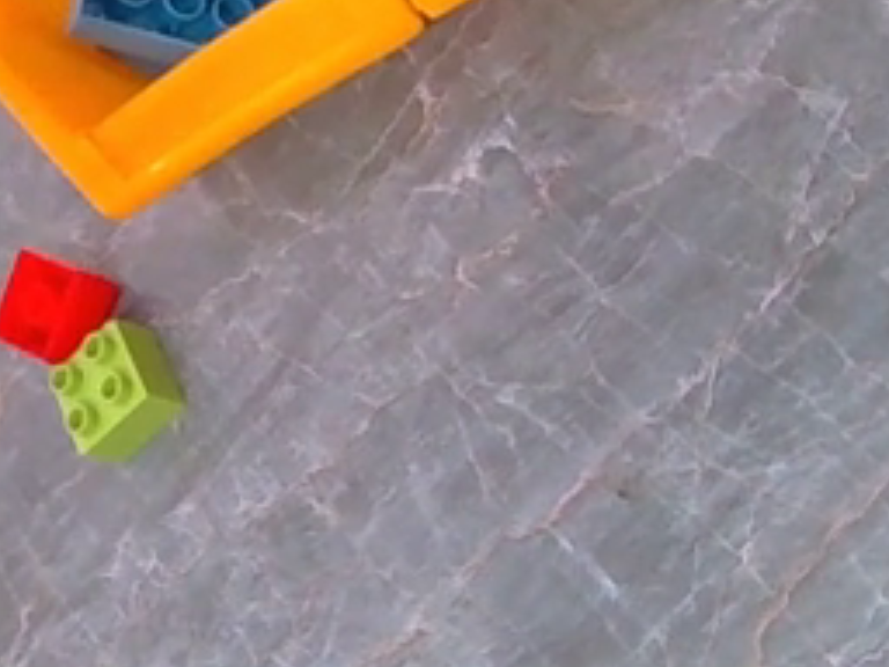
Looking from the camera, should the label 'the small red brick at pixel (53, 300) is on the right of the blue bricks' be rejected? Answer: yes
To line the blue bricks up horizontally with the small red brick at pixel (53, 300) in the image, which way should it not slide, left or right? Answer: right
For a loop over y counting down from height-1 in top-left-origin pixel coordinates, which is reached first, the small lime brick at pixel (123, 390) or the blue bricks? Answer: the small lime brick
